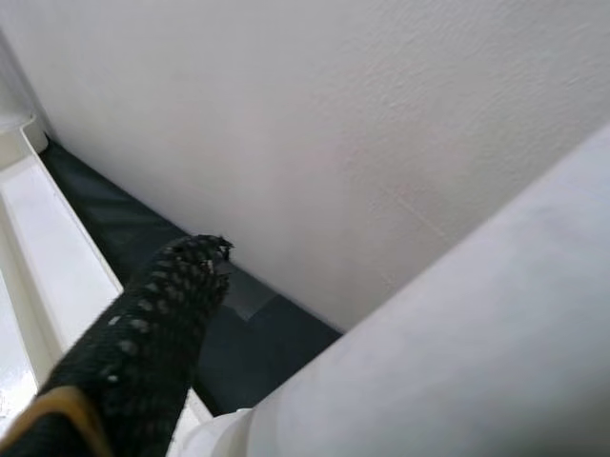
estimated depth of the surface at 586,273 (meters): 0.042
distance from camera to the surface at 513,357 (meters): 0.045
camera-to-surface at 173,279 distance (meters): 0.071
point-to-point distance the surface at 159,404–the surface at 173,279 (meters): 0.022
the surface at 116,333 distance to camera (meters): 0.066
spatial distance the surface at 116,333 to the surface at 513,357 (meters): 0.061
